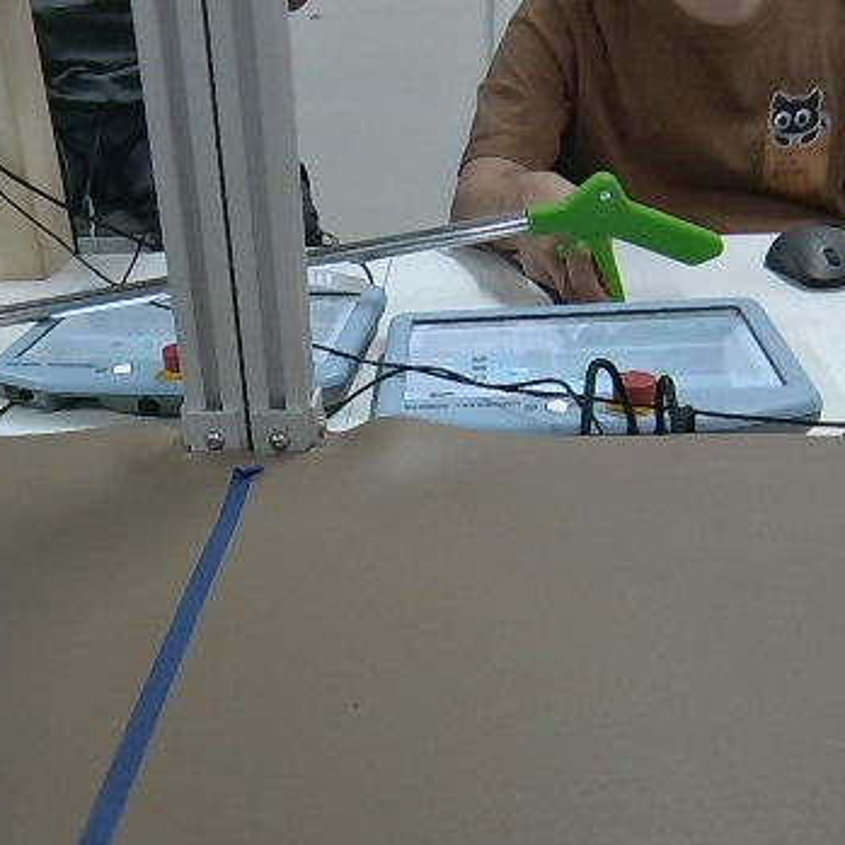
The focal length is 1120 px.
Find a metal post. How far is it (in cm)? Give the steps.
Pixel: (226, 182)
Opposite edges: (159, 201), (299, 190)
Span in pixels = sqrt((299 - 159)**2 + (201 - 190)**2) = 140 px
Physical span ~ 6.3 cm
Distance = focal length * physical span / span in pixels = 1120 * 6.3 / 140 = 50.4 cm
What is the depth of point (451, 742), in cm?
37.3
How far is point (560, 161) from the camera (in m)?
1.346
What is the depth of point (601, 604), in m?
0.436
